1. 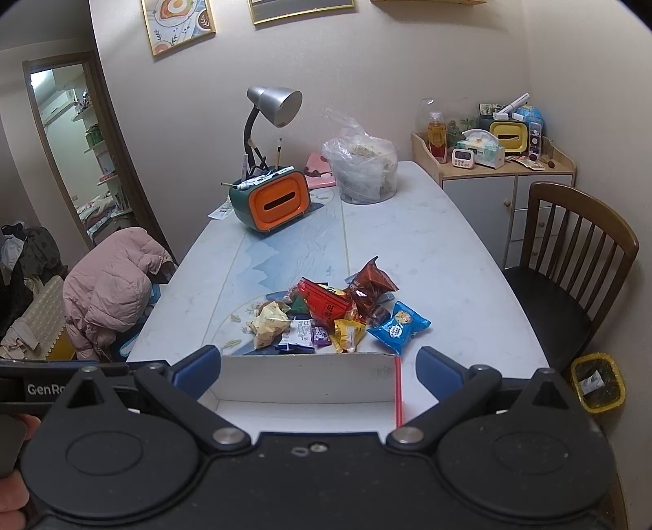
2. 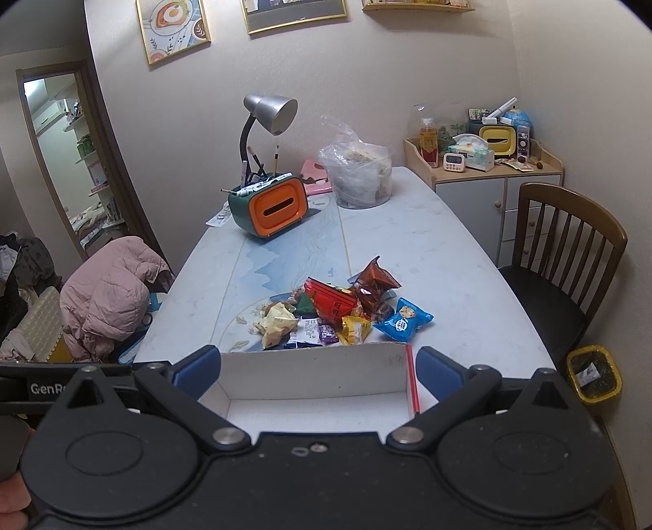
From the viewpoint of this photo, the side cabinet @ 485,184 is 91.8 cm away.
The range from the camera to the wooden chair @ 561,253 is 82.8 cm.
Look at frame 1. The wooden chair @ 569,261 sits 79.9 cm from the camera.
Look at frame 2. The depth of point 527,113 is 96.5 cm.
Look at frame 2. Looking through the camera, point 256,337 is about 55.6 cm away.
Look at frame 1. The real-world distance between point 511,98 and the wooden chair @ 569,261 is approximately 72.6 cm.
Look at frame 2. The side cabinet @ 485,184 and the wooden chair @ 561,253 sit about 38.1 cm from each other.
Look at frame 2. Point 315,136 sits 114.8 cm from the camera.
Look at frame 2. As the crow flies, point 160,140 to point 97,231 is 259.5 cm.
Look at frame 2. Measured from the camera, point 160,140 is 111.7 cm away.
